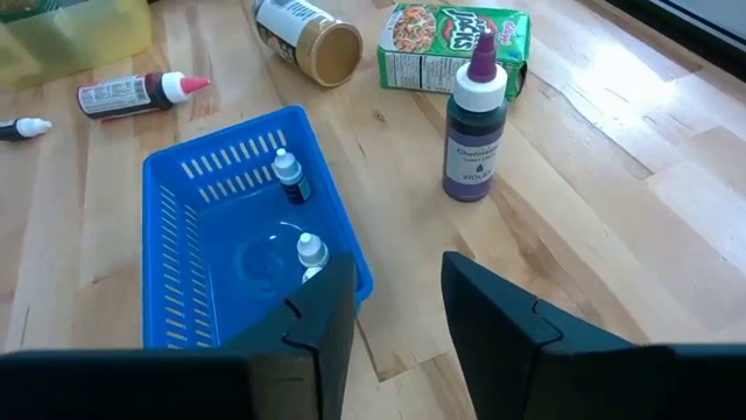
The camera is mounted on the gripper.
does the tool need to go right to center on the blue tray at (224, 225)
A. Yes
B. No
B
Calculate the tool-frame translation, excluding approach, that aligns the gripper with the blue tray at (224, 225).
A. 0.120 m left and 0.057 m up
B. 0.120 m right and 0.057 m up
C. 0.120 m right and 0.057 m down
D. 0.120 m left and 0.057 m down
D
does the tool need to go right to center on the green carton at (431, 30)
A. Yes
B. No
A
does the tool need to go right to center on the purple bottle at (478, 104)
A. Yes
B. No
A
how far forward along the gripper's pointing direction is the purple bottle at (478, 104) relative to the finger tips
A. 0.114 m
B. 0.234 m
A
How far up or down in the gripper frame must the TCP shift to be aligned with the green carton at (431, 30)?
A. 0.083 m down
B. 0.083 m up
B
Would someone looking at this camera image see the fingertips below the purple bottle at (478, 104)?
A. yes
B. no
A
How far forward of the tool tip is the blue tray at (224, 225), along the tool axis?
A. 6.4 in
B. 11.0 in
A
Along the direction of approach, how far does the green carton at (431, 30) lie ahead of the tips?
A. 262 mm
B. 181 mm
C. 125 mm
A
